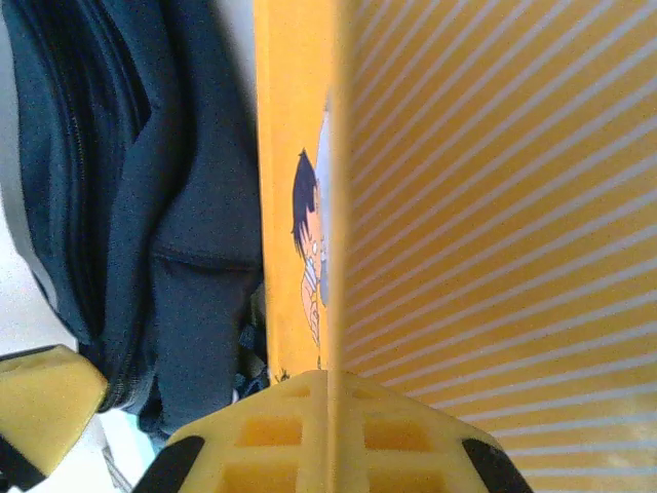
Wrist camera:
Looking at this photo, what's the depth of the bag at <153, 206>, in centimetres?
The camera is 15.1 centimetres from the bag at <153, 206>.
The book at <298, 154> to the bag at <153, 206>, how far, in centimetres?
6.1 centimetres or so.
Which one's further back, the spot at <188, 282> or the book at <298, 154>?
I think the spot at <188, 282>.
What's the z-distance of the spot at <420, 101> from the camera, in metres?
Around 0.106 metres.
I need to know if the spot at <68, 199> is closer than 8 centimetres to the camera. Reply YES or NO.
NO
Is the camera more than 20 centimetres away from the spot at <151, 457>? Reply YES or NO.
YES
